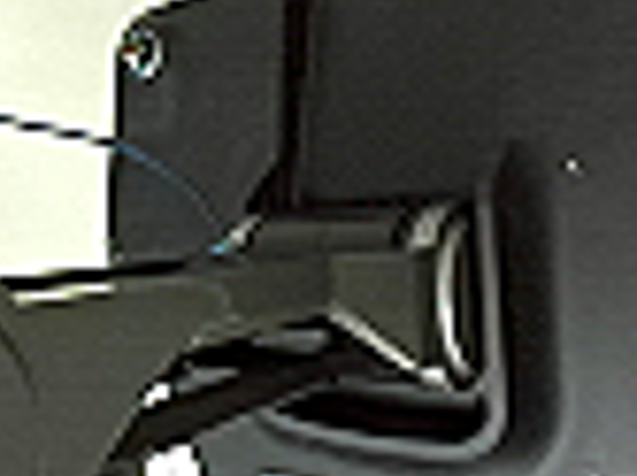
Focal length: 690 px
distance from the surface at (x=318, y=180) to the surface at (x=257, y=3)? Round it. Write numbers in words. seven inches
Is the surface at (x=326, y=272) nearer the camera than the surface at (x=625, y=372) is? yep
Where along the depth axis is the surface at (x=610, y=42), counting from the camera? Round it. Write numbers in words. eighteen inches
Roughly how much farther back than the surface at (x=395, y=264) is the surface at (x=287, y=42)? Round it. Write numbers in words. eight inches
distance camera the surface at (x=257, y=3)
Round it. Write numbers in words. twenty-five inches
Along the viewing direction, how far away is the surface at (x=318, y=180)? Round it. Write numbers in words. twenty-five inches
